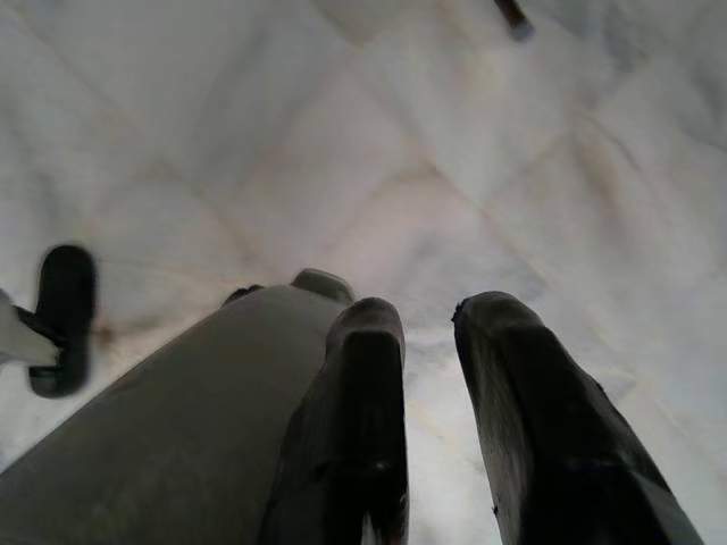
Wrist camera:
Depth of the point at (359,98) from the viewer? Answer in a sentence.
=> In camera coordinates, the point at (359,98) has a depth of 612 millimeters.
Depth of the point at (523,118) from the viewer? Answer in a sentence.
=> In camera coordinates, the point at (523,118) has a depth of 630 millimeters.
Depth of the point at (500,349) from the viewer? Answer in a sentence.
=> In camera coordinates, the point at (500,349) has a depth of 72 millimeters.
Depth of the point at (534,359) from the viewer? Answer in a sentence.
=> In camera coordinates, the point at (534,359) has a depth of 69 millimeters.
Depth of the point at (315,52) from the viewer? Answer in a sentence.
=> In camera coordinates, the point at (315,52) has a depth of 607 millimeters.
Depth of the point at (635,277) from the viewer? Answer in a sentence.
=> In camera coordinates, the point at (635,277) has a depth of 643 millimeters.
